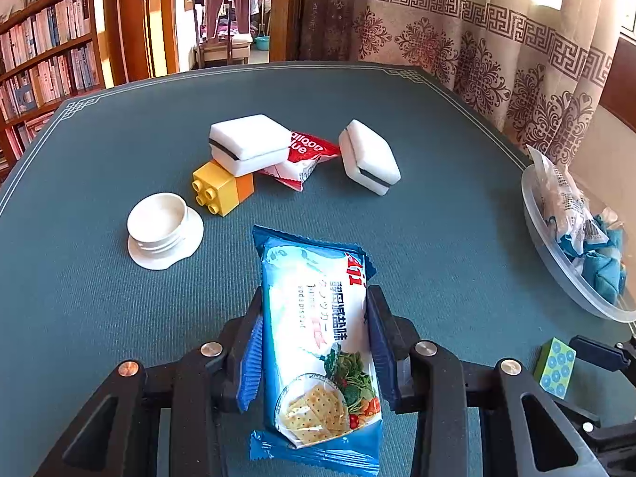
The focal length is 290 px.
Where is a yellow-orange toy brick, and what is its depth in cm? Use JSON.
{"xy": [222, 186], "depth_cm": 20.9}
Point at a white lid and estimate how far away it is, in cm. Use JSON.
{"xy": [164, 229], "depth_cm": 18.8}
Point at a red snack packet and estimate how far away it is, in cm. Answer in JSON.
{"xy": [304, 158], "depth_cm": 25.0}
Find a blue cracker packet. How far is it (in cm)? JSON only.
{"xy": [314, 340], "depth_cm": 9.9}
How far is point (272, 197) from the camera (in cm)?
24.9
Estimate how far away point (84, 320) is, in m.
0.15
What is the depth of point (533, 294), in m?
0.20
